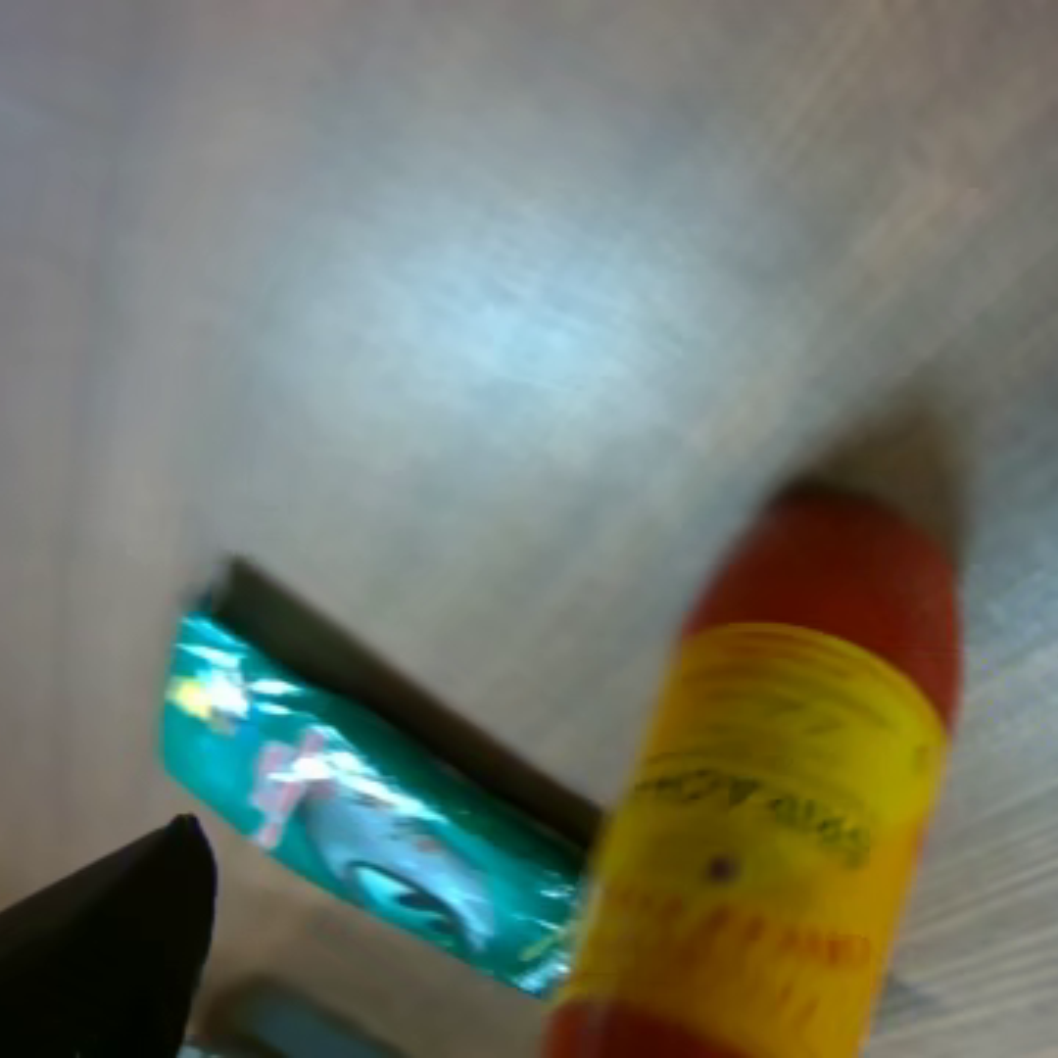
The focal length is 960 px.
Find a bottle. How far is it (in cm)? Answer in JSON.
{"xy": [762, 836], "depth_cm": 15.9}
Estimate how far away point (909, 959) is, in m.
0.325
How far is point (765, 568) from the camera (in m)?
0.199
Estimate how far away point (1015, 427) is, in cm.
19.5
